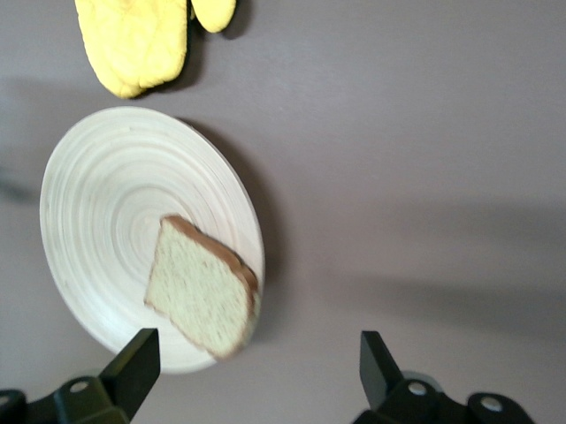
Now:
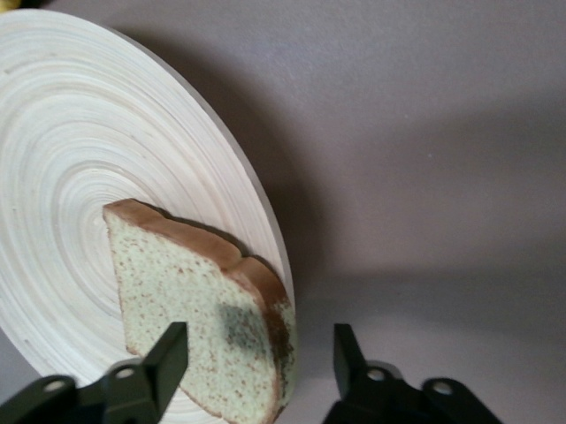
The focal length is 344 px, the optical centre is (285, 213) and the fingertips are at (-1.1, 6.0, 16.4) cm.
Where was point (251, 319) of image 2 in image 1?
[240, 297]
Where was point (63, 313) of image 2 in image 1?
[98, 270]
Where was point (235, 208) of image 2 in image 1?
[243, 240]
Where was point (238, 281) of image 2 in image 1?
[239, 277]
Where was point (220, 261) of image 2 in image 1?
[231, 265]
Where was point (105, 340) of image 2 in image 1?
[123, 293]
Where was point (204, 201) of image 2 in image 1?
[225, 231]
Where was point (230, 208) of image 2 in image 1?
[239, 239]
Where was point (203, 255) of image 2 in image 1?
[222, 259]
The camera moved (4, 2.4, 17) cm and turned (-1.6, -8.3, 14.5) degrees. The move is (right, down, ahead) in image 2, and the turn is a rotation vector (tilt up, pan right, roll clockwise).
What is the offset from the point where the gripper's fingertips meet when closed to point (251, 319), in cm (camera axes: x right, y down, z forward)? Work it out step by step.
Same point in image 1: (240, 297)
Lens distortion: small
Without the rotation = (240, 297) rotated by (1.6, 8.3, -14.5) degrees = (311, 289)
Shift in x = 311 - 251 = 60 px
Pixels from centre = 311 - 285 = 26 px
Depth = (focal length * move right - pixels from centre * move ahead) / shift = (344 * 4 - 26 * 17) / 60 = (1376 - 442) / 60 = 934 / 60 = 15.6 cm
Right of the camera = (x - centre x) * depth / focal length = (251 - 285) * 15.6 / 344 = -1.5 cm
Down from the camera = (y - centre y) * depth / focal length = (319 - 213) * 15.6 / 344 = 4.8 cm
Offset = (right, down, depth) - fingertips = (-1.5, 4.8, 15.6) - (-1.1, 6.0, 16.4) = (-0.4, -1.2, -0.8) cm
Would closing now pinch that exact spot? maybe
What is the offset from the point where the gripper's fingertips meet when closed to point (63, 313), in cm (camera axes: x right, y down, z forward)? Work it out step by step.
Same point in image 1: (98, 270)
Lens distortion: small
Without the rotation = (98, 270) rotated by (1.6, 8.3, -14.5) degrees = (176, 293)
Shift in x = 176 - 63 = 113 px
Pixels from centre = 176 - 285 = -109 px
Depth = (focal length * move right - pixels from centre * move ahead) / shift = (344 * 4 - (-109) * 17) / 113 = (1376 - (-1853)) / 113 = 3229 / 113 = 28.6 cm
Right of the camera ~ -18.7 cm
Down from the camera ~ 8.4 cm
Offset = (right, down, depth) - fingertips = (-18.7, 8.4, 28.6) - (-1.1, 6.0, 16.4) = (-17.6, 2.4, 12.2) cm
Would closing now pinch that exact spot? no
